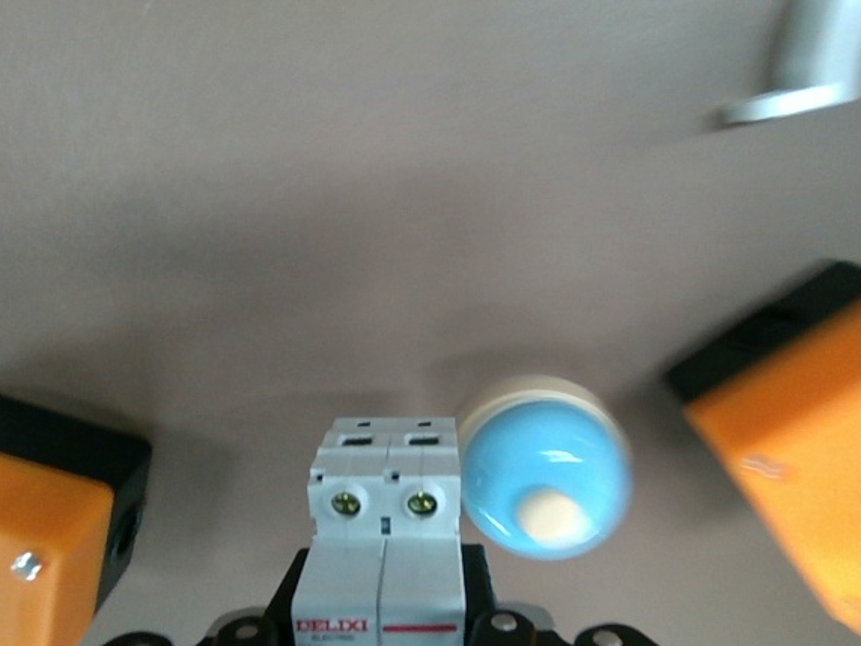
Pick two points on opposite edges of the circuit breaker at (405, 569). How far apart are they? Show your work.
Physical span ≈ 3.5 cm
Edges: (303, 569), (462, 569)
Span in pixels = 462 - 303 = 159 px
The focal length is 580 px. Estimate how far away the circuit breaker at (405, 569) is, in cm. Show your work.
Distance = focal length · physical span / span in pixels = 580 · 3.5 / 159 = 12.8 cm
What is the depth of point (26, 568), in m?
0.173
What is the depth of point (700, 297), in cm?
20.4
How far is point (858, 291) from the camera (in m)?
0.174
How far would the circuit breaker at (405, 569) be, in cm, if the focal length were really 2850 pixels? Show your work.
Distance = focal length · physical span / span in pixels = 2850 · 3.5 / 159 = 62.7 cm
